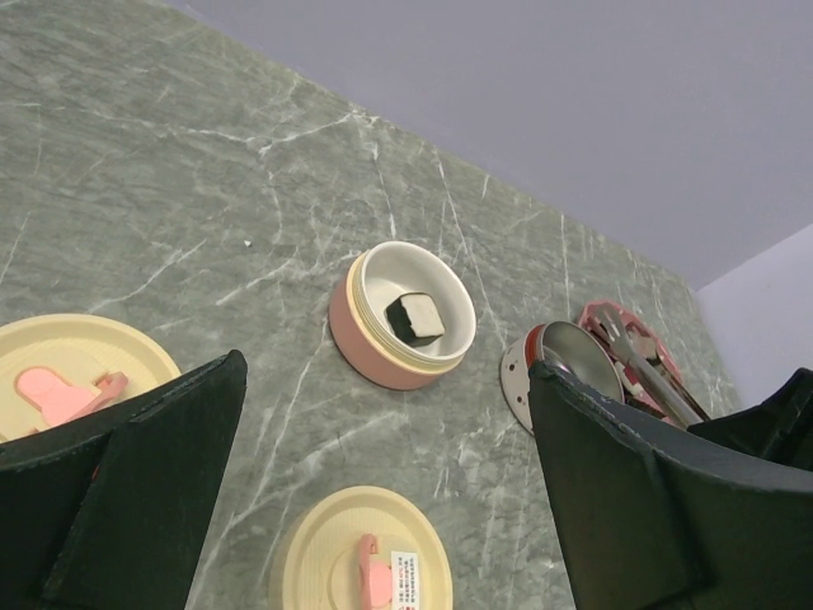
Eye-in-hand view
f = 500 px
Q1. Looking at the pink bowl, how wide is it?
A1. 11.1 cm

